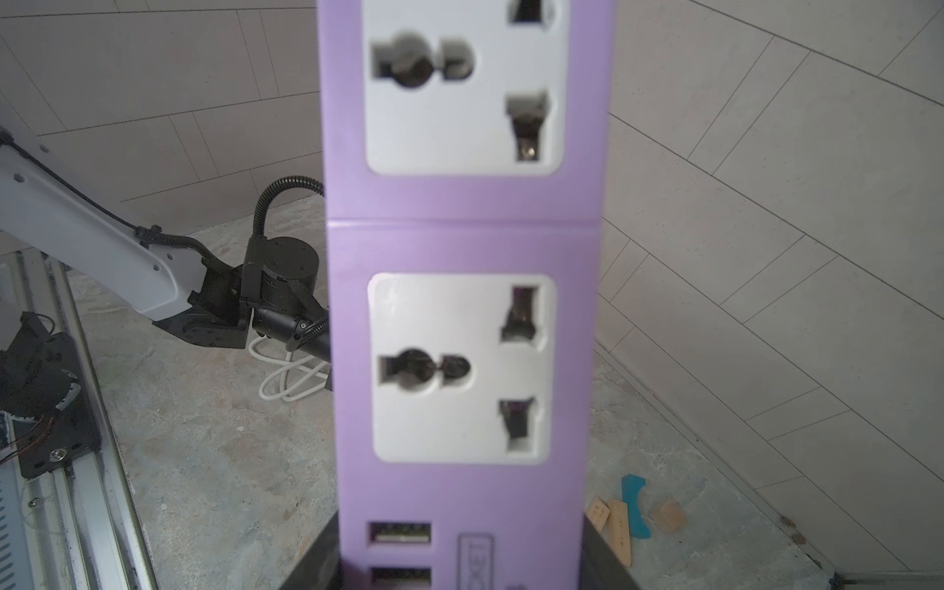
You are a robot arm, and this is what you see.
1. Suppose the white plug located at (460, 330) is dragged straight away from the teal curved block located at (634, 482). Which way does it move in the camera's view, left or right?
left
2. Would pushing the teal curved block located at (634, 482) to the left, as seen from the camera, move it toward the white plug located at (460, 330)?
yes
